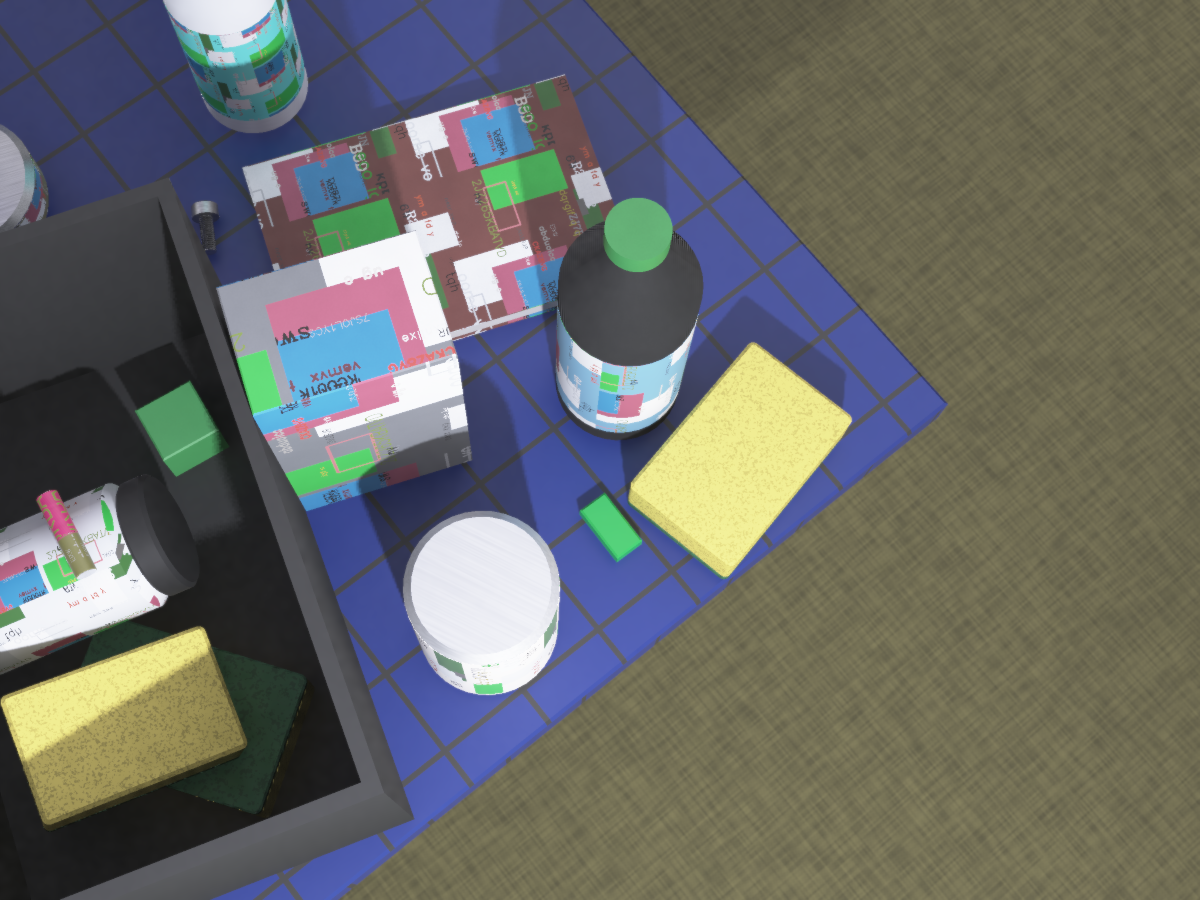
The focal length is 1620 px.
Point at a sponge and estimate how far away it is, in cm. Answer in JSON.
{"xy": [738, 460], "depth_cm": 85.8}
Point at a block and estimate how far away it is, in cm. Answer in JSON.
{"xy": [610, 527], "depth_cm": 87.2}
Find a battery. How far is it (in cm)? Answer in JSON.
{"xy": [66, 534], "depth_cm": 76.2}
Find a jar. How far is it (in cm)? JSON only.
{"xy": [124, 579], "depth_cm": 77.3}
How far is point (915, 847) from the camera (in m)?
1.65
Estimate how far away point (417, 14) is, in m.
0.97
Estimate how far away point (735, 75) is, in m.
1.89
